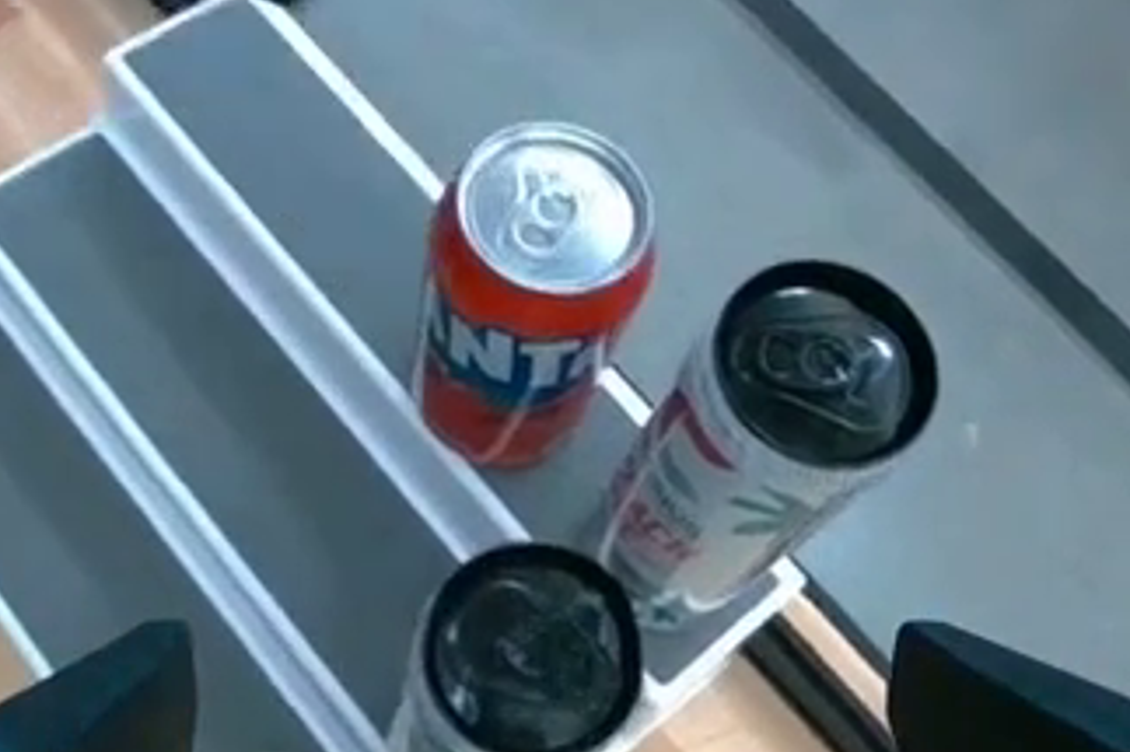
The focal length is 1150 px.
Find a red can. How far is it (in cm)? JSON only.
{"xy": [537, 257], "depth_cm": 30.6}
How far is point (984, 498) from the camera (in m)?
1.52
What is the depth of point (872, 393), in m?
0.27
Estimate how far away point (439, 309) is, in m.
0.33
